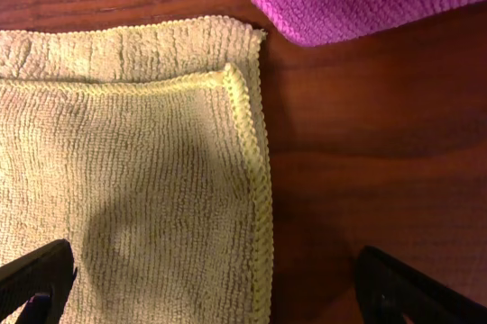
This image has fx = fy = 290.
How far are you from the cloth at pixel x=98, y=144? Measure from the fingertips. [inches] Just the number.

2.6

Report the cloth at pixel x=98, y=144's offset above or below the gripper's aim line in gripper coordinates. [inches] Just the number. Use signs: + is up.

1.1

